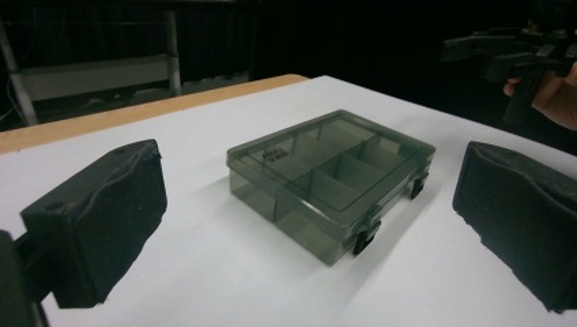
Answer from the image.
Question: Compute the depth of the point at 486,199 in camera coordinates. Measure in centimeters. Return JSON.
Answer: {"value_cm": 7.5}

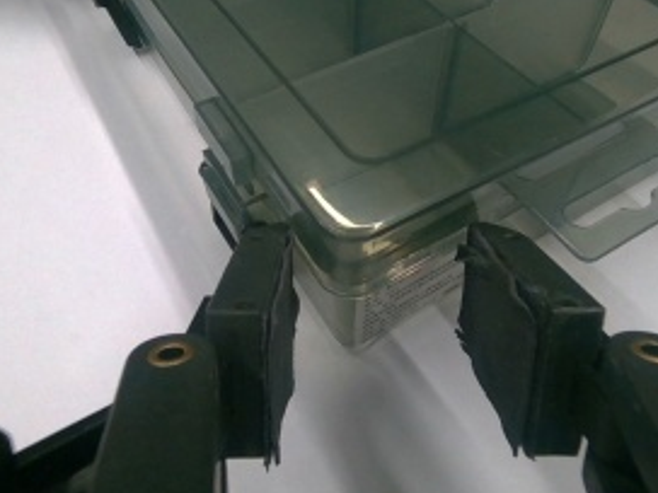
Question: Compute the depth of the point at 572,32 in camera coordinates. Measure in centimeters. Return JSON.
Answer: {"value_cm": 12.1}

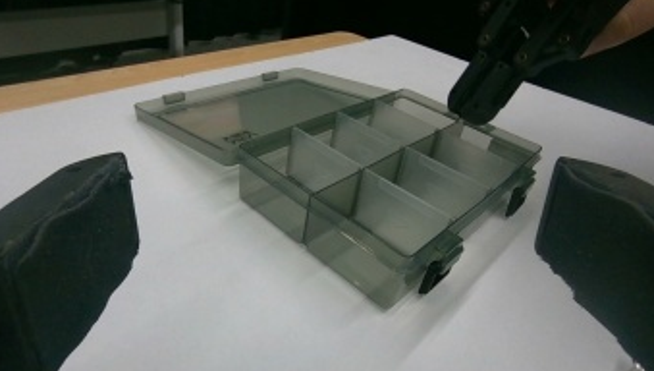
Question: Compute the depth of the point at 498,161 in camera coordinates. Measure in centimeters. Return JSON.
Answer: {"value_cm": 30.5}

